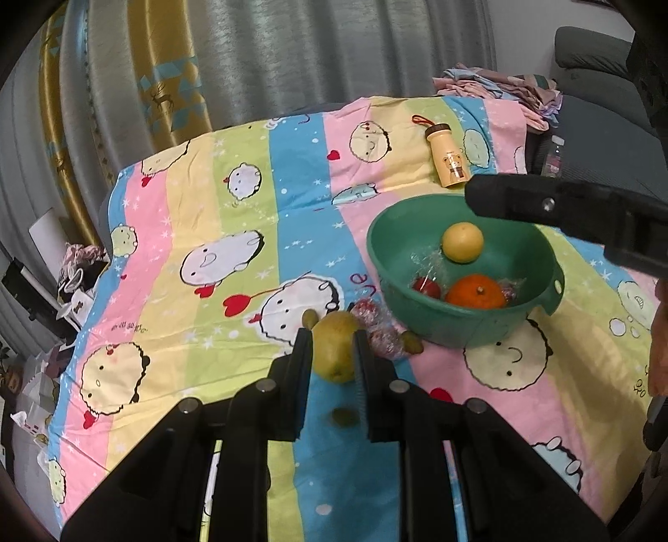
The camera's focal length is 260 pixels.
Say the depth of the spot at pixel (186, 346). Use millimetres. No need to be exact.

That's 273 millimeters.

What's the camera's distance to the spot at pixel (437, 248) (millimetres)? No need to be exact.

Its depth is about 324 millimeters.

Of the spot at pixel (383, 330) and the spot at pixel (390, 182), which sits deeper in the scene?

The spot at pixel (390, 182) is farther.

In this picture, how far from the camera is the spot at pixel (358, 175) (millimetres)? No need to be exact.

Close to 507 millimeters.

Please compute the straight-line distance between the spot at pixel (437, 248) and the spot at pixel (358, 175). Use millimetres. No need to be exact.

Roughly 266 millimeters.

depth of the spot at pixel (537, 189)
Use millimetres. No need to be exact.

Roughly 67 millimeters.

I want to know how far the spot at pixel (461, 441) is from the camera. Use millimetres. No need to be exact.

About 58 millimeters from the camera.

